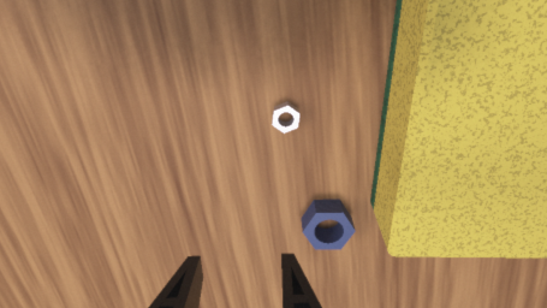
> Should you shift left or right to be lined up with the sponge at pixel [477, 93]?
Right
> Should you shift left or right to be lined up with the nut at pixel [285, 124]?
Right
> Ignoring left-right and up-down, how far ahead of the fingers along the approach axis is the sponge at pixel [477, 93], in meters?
0.041 meters
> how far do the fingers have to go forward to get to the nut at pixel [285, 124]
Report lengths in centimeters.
7.3 centimeters
